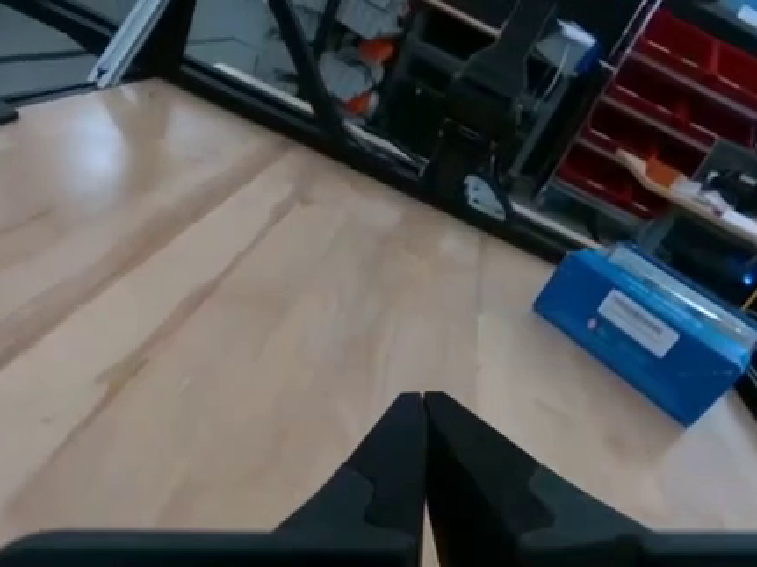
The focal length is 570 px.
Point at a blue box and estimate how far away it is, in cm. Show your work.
Position in the image: (664, 332)
Edge pixels: (568, 256), (732, 383)
Size in the image = √((732 − 568)² + (383 − 256)²) = 207 px
True size ≈ 16.2 cm
Distance from the camera = focal length × true size / size in the image = 570 × 16.2 / 207 = 44.6 cm
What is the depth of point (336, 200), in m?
0.555
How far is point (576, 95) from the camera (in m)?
3.454
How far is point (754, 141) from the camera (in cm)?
331.6
